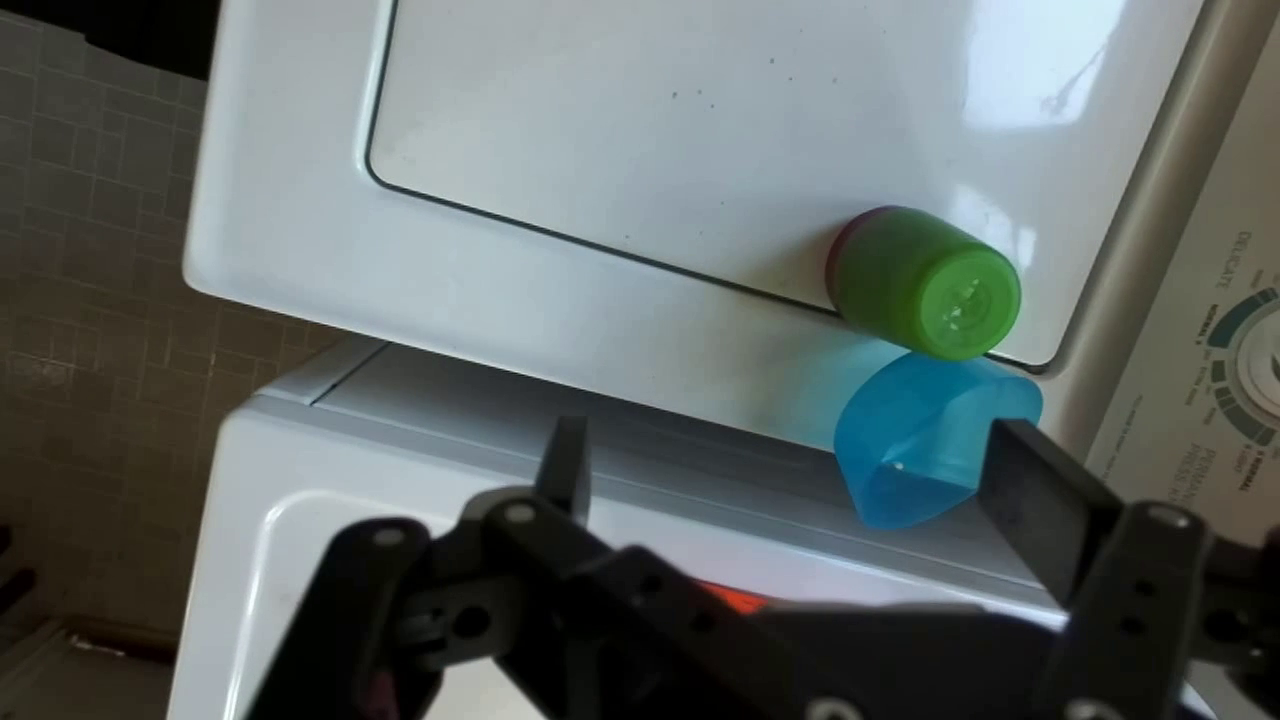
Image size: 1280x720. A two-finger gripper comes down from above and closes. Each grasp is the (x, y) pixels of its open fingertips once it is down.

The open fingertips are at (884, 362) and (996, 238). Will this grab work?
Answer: Yes

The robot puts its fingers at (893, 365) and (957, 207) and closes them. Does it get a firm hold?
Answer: Yes

